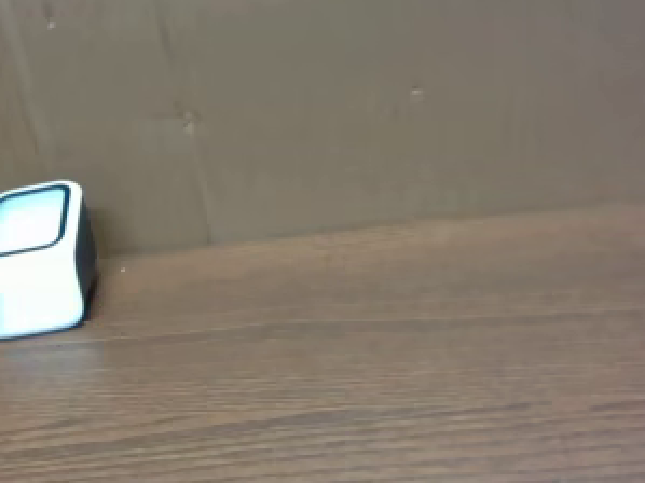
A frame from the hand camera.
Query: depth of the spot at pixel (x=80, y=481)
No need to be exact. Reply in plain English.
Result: It's roughly 371 millimetres from the lens.
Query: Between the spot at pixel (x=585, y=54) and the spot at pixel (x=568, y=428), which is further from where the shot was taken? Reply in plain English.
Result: Probably the spot at pixel (x=585, y=54).
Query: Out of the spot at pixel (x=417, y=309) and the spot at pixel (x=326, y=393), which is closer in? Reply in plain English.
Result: Should be the spot at pixel (x=326, y=393).
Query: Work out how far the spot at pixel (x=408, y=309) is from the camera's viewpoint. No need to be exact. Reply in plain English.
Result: Roughly 501 millimetres.
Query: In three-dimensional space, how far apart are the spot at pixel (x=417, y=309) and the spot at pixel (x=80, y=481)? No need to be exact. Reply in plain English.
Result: Roughly 251 millimetres in a straight line.
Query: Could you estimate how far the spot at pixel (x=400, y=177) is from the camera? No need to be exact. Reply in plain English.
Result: That's 618 millimetres.
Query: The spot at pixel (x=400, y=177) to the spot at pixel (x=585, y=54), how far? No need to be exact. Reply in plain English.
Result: 164 millimetres or so.
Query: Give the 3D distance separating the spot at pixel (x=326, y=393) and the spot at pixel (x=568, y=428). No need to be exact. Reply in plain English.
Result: About 129 millimetres apart.
